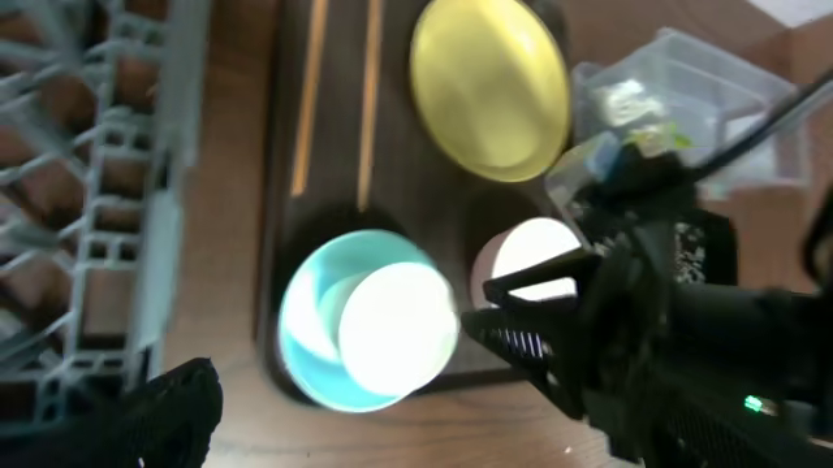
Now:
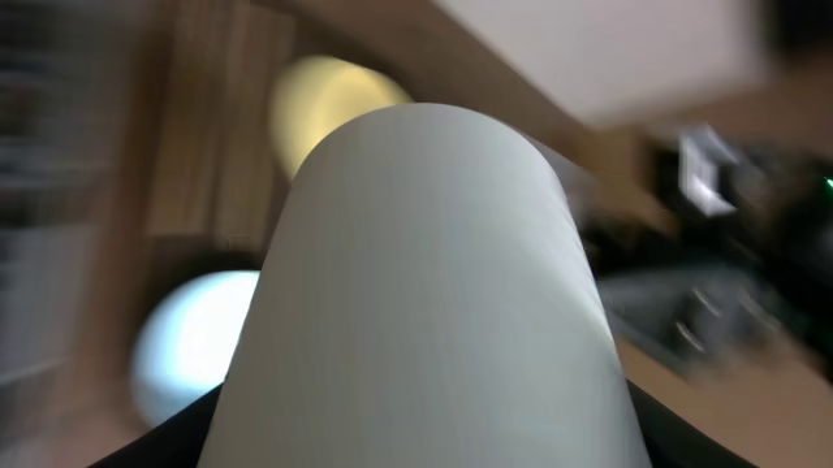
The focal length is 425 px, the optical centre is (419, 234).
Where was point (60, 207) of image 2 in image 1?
[135, 181]
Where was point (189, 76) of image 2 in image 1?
[247, 21]
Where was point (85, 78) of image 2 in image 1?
[140, 40]
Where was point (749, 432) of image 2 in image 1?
out of view
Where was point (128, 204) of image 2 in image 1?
[201, 171]
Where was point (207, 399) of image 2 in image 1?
on the gripper
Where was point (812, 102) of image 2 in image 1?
out of view
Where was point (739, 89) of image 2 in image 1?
out of view
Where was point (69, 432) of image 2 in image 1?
hidden
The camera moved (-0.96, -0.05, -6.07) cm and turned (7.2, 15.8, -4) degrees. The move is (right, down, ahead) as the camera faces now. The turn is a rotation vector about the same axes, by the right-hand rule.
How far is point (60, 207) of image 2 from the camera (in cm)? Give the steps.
Same point in image 1: (135, 181)
Lens distortion: small
Corrected for the turn = (135, 181) rotated by (-7.2, -15.8, 4) degrees = (-69, 198)
Parallax in x = -69 - 60 = -129 px
Pixels from centre = -69 - 419 = -488 px
Depth = (focal length * move right - pixels from centre * move ahead) / parallax = (425 * (-0.96) - (-488) * (-6.07)) / (-129) = (-408 - 2962.16) / (-129) = -3370.16 / (-129) = 26.1 cm
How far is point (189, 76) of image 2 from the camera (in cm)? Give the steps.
Same point in image 1: (247, 21)
Lens distortion: small
Corrected for the turn = (247, 21) rotated by (-7.2, -15.8, 4) degrees = (122, 40)
Parallax in x = 122 - 189 = -67 px
Pixels from centre = 122 - 419 = -297 px
Depth = (focal length * move right - pixels from centre * move ahead) / parallax = (425 * (-0.96) - (-297) * (-6.07)) / (-67) = (-408 - 1802.79) / (-67) = -2210.79 / (-67) = 33.0 cm
